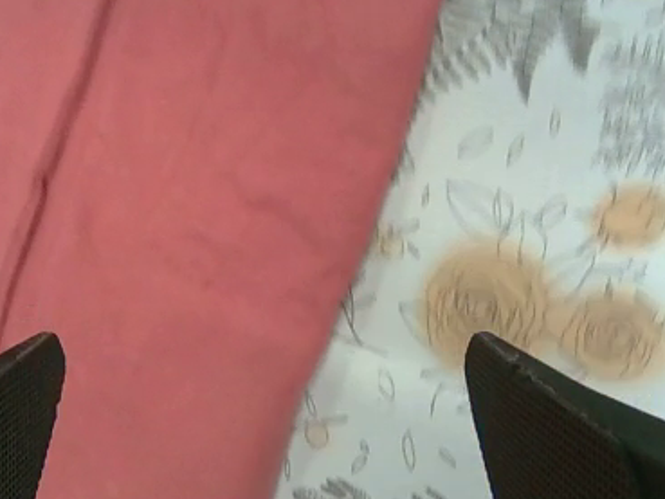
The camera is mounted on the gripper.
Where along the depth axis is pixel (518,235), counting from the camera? about 24.5 centimeters
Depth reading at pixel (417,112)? about 25.5 centimeters
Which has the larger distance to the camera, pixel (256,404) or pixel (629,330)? pixel (256,404)
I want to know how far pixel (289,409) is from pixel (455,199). about 10.0 centimeters
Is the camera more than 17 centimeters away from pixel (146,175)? yes
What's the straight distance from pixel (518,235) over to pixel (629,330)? about 4.6 centimeters
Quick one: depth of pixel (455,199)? about 25.1 centimeters
